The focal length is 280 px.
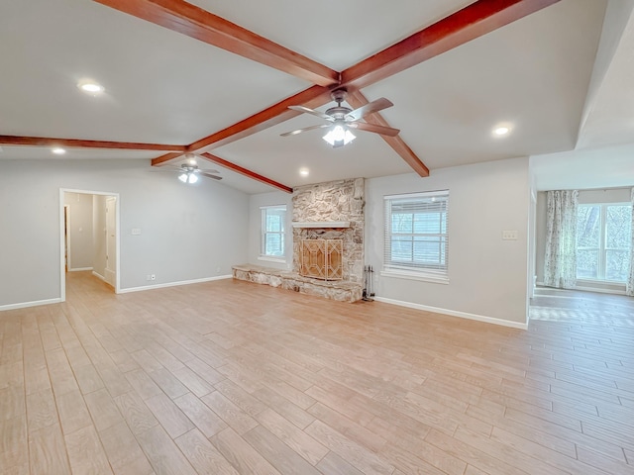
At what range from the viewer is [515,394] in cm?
244

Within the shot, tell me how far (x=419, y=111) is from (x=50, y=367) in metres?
4.81

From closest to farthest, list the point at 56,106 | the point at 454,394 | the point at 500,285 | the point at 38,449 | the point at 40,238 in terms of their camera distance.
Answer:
the point at 38,449, the point at 454,394, the point at 56,106, the point at 500,285, the point at 40,238

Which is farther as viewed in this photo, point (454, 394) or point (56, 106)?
point (56, 106)

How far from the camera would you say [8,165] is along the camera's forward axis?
192 inches

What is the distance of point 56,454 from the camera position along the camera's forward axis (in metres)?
1.77

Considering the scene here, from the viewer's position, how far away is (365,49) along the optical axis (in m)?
2.23

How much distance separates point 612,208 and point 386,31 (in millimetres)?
7658

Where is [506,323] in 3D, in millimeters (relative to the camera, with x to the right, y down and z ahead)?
(2808, 1268, 4148)

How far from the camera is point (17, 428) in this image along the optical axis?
6.54 ft

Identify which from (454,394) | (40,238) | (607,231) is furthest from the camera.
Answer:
(607,231)

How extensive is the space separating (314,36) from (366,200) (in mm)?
3928

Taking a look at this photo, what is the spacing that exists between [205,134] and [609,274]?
9.04 metres

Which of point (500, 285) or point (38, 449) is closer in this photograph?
point (38, 449)

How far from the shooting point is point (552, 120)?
10.2 ft

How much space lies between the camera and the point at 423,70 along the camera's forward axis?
8.27 ft

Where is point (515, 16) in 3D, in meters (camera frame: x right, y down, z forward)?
(1.20, -1.34, 1.69)

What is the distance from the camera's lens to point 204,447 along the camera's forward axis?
5.99 ft

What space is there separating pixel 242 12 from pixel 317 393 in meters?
2.92

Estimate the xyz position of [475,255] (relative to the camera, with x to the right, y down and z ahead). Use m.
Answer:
(2.50, 0.29, 4.44)

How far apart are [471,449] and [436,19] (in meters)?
2.88

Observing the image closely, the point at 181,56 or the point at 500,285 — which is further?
the point at 500,285

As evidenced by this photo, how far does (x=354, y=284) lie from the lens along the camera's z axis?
18.8 feet
